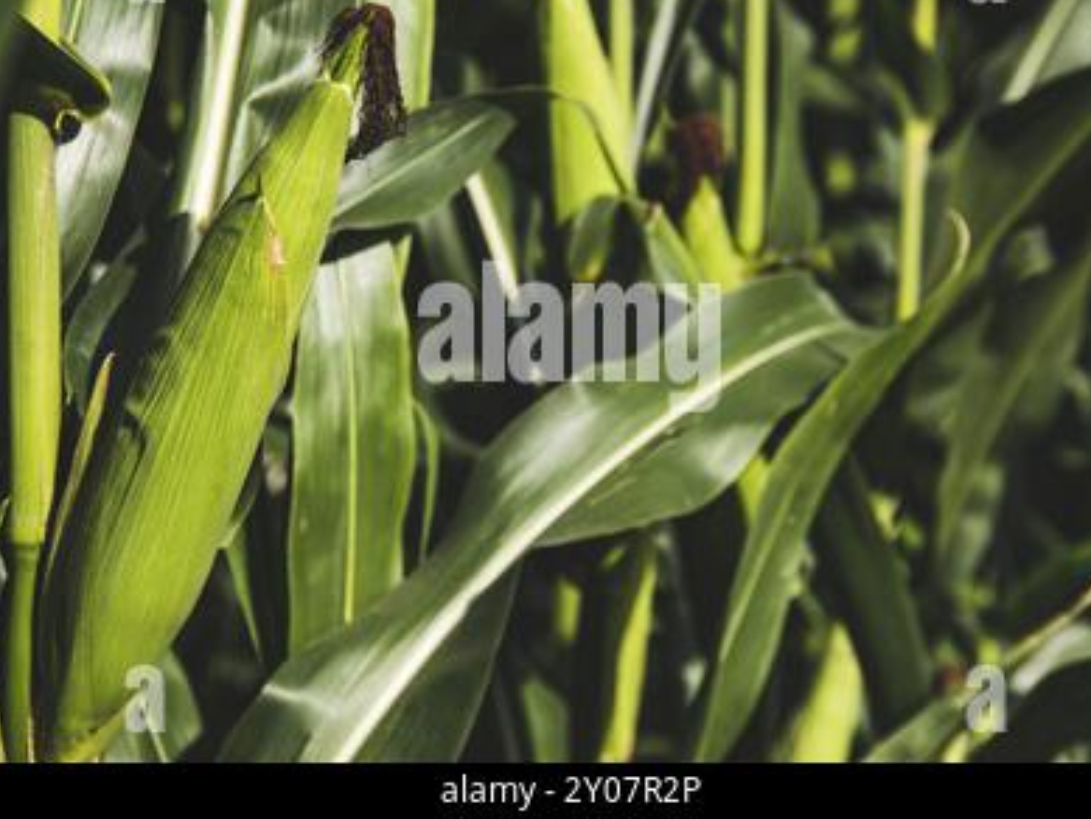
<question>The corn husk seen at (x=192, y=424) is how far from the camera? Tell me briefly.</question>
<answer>Somewhere near 88.4 centimetres.</answer>
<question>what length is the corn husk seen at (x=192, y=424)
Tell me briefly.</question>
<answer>25.9 centimetres.</answer>
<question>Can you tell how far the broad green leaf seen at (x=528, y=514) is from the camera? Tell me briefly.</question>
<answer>102.9 centimetres from the camera.</answer>
